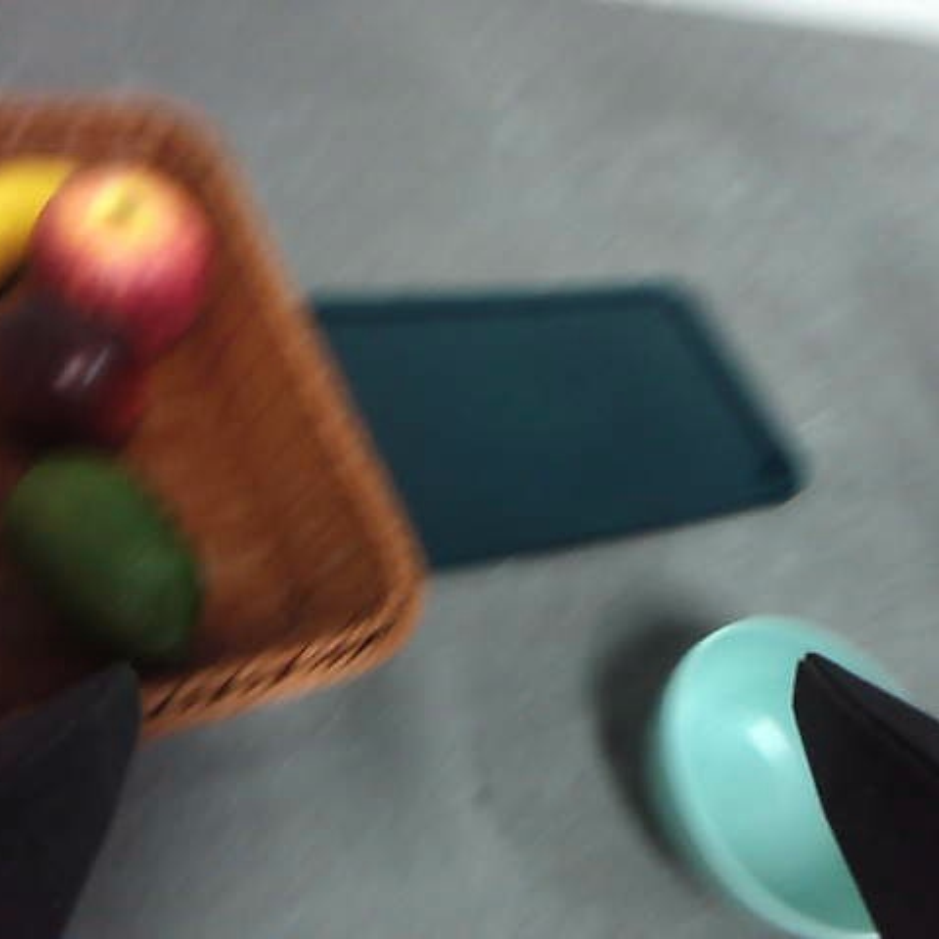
With sorted(objs, key=lambda o: o.x), would the avocado appear before or after a detection at the image's centre column?
Answer:
Before
Does the right side of the frame lie nearer to the avocado than the left side does?
Answer:
No
